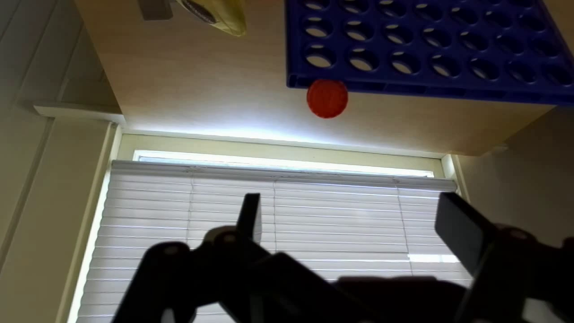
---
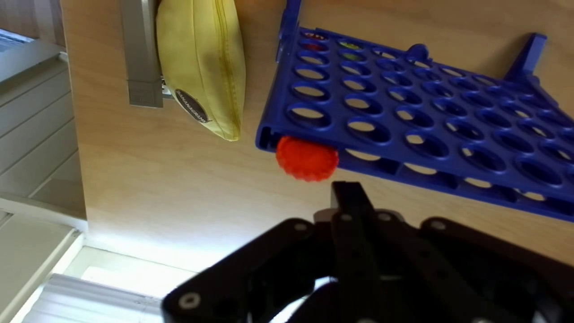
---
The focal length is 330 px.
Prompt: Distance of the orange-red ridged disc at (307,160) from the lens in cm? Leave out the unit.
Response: 16.3

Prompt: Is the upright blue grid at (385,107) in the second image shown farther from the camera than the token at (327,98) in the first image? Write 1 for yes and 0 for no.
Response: 0

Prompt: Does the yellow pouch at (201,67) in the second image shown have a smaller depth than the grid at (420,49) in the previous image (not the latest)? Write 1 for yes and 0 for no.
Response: 0

